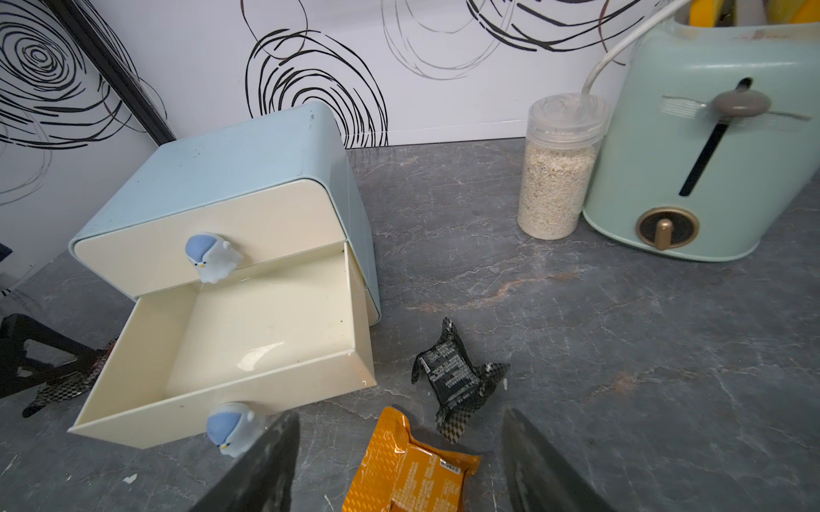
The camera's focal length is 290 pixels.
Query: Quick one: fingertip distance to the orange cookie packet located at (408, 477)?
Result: about 133 millimetres
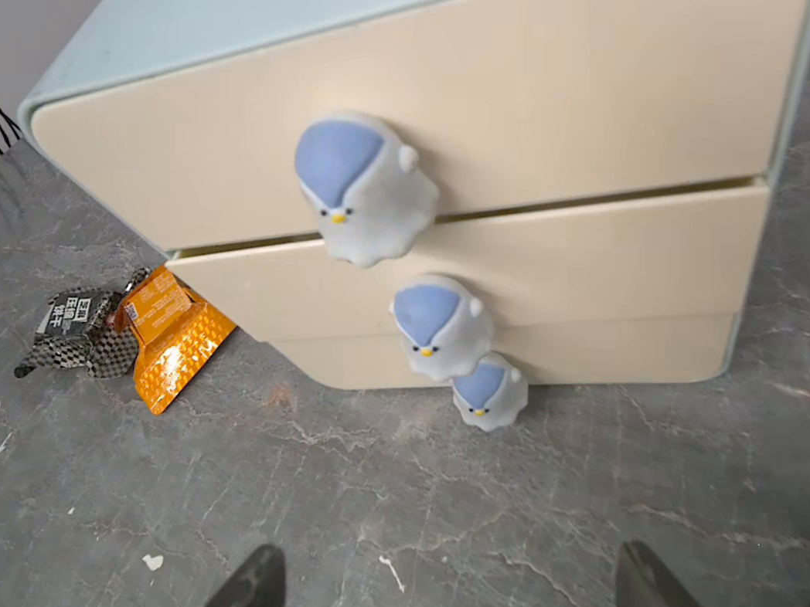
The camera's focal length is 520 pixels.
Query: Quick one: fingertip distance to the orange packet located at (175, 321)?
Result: about 246 millimetres
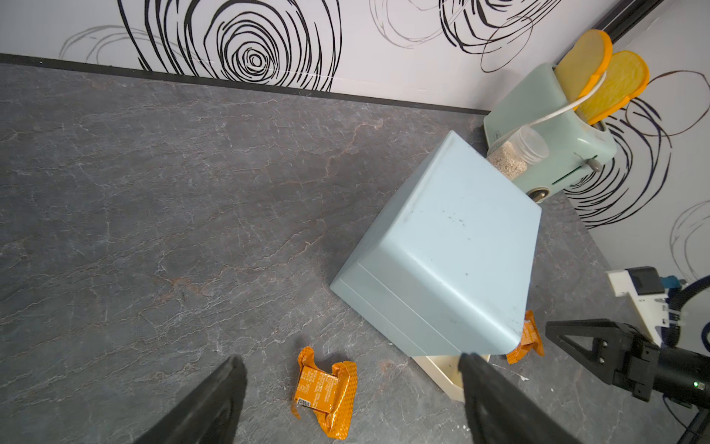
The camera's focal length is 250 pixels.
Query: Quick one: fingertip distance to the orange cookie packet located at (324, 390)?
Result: about 202 millimetres
